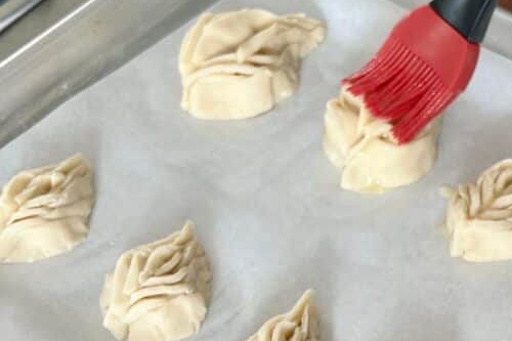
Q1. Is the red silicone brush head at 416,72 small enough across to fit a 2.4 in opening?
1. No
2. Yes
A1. 2

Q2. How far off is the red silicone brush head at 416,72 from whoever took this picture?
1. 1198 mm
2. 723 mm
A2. 2

